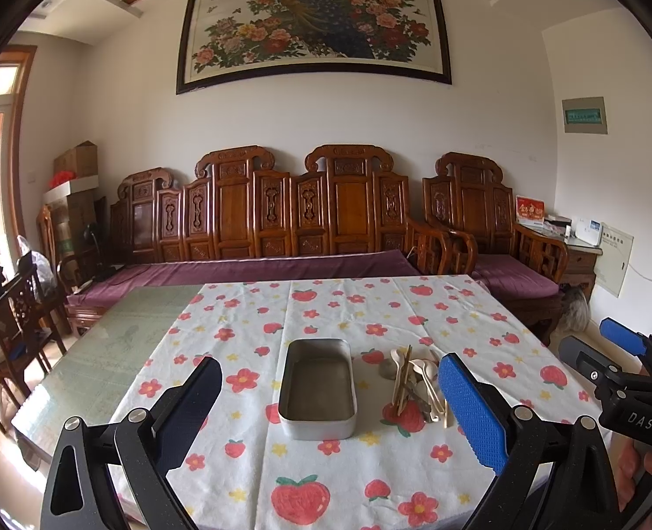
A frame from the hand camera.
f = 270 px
the surface at x=547, y=328 z-depth	3.7 feet
the surface at x=471, y=231 z-depth	5.1 feet
the surface at x=160, y=226 z-depth	5.1 feet
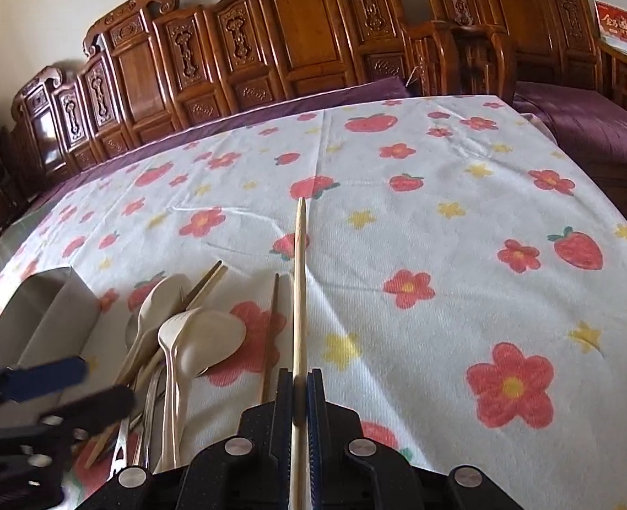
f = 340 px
the surface at x=183, y=94 z-depth	3.9 feet
the surface at x=141, y=431 z-depth	0.6 feet
the surface at x=253, y=475 z-depth	0.2 feet
